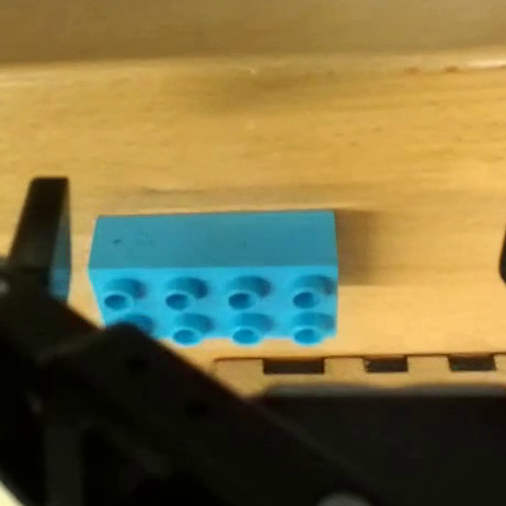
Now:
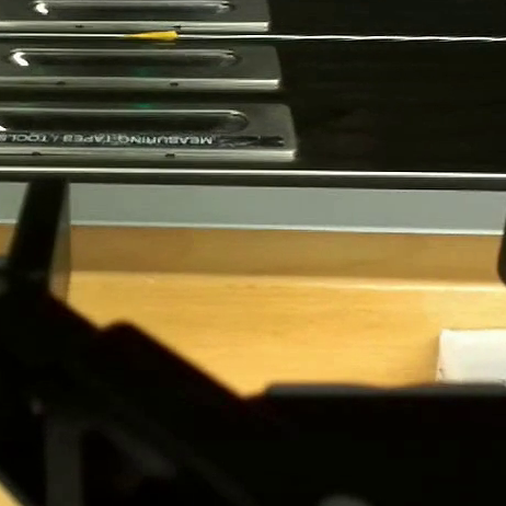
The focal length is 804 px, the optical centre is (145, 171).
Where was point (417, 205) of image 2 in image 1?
out of view
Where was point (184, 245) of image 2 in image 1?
[309, 6]
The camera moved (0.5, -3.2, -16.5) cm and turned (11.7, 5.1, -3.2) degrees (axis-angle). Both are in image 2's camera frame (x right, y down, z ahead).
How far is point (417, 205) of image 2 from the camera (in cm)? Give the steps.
In image 1: out of view, so can't triangulate
Depth by eye ≈ 39.4 cm
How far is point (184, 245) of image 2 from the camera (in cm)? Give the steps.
In image 1: (309, 6)
Lens distortion: small
With the camera's turn undone = (309, 6) rotated by (-11.7, -5.1, 3.2) degrees = (237, 181)
Disparity in y = 181 − 245 = -64 px
Pixels from centre = 181 − 171 = 10 px
Depth = (focal length × move down − pixels from centre × move ahead) ÷ disparity = (804 × (-3.2) − 10 × (-16.5)) ÷ (-64) = (-2572.8 − (-165)) ÷ (-64) = -2407.8 ÷ (-64) = 37.6 cm
